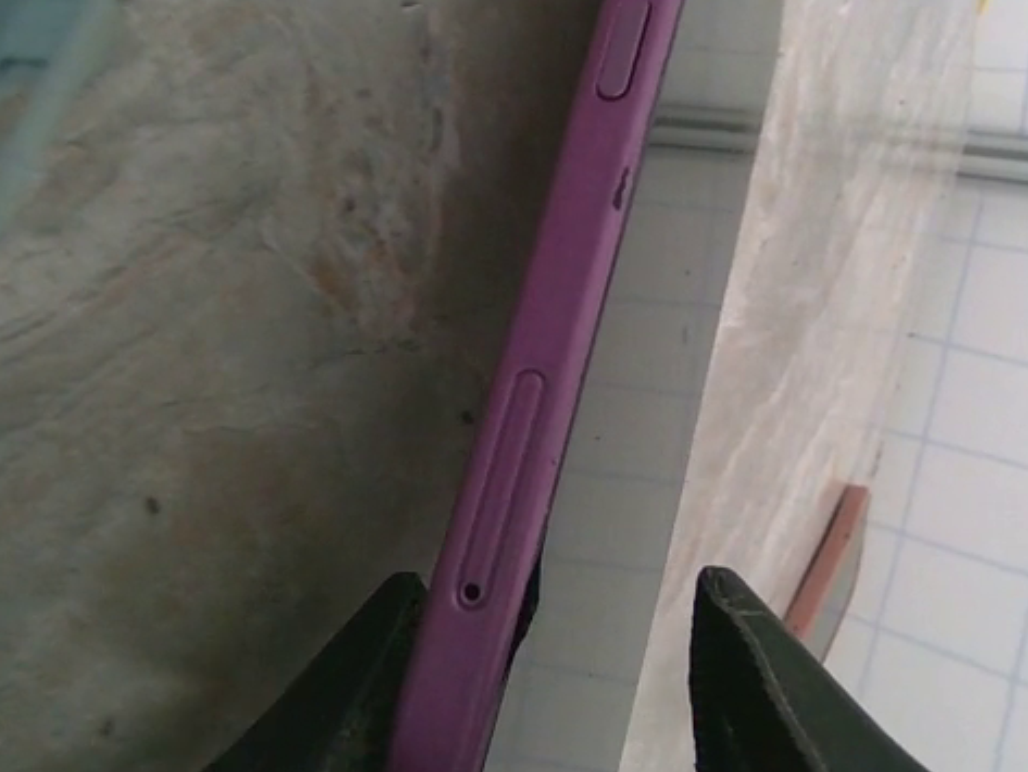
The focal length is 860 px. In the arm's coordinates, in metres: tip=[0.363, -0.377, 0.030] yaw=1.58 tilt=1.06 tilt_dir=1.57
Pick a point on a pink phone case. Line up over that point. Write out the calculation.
Pink phone case: pixel (450, 699)
Where the gripper would land: (411, 553)
Offset right in the picture ≈ -0.025 m (measured in the arm's xy plane; from this camera angle, the point appears right of the landing spot)
Offset up in the picture ≈ 0.016 m (measured in the arm's xy plane; from this camera angle, the point appears below the landing spot)
Picture right, in the arm's axes = (cos(yaw), sin(yaw)) = (cos(1.58), sin(1.58)) = (-0.009, 1.000)
Picture up, in the arm's axes = (-sin(yaw), cos(yaw)) = (-1.000, -0.009)
Move = offset right * picture right + offset up * picture up = -0.025 * (-0.009, 1.000) + 0.016 * (-1.000, -0.009) = (-0.016, -0.025) m
Goal = tip + move = (0.363, -0.377) + (-0.016, -0.025) = (0.347, -0.402) m
Length of the move = sqrt((-0.016)^2 + (-0.025)^2) = 0.030 m
Lined up before moving (within 0.02 m)? 0.030 >= 0.02, so no
